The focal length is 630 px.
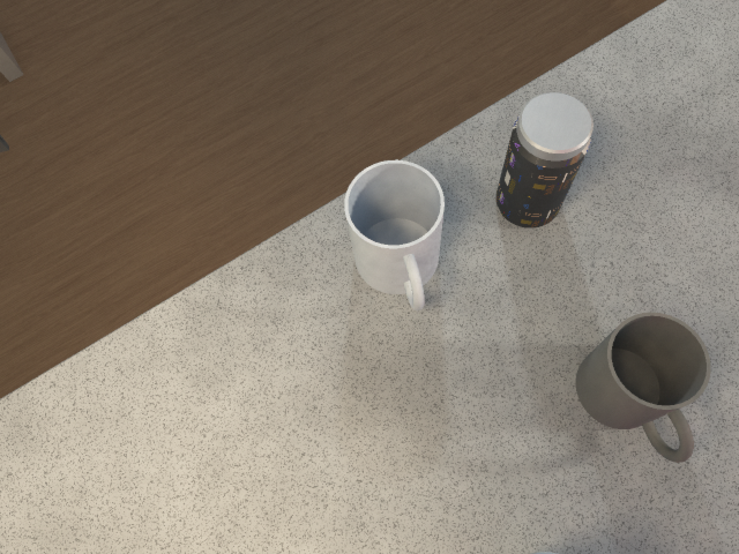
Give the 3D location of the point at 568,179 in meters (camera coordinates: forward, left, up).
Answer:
(0.553, -0.175, 0.086)

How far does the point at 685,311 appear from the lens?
0.596 meters

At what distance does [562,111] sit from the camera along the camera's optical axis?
1.715ft

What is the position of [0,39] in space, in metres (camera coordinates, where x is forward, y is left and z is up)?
(1.600, 0.936, 0.602)

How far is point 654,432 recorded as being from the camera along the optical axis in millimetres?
530

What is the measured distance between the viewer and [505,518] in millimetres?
538

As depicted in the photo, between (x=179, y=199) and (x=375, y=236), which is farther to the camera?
(x=179, y=199)

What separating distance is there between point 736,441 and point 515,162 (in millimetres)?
311

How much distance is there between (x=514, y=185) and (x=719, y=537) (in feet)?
1.127

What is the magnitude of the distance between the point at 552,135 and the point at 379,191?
162 mm

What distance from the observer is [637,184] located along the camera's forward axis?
649 millimetres

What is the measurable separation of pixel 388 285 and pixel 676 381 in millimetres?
262

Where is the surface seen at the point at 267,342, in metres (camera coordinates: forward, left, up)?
(0.609, 0.099, -0.063)

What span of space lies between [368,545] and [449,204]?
13.20 inches

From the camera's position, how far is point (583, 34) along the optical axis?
61.65 inches

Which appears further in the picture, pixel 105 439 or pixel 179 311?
pixel 179 311

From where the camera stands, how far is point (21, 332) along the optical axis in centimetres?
135.9

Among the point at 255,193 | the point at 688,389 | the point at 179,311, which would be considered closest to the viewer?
the point at 688,389

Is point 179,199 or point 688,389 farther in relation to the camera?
point 179,199

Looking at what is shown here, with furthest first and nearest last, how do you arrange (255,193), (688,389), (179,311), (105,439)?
(255,193) → (179,311) → (105,439) → (688,389)

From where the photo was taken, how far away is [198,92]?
157.0 cm

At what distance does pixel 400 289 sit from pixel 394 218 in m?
0.082

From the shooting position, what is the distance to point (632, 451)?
21.74 inches
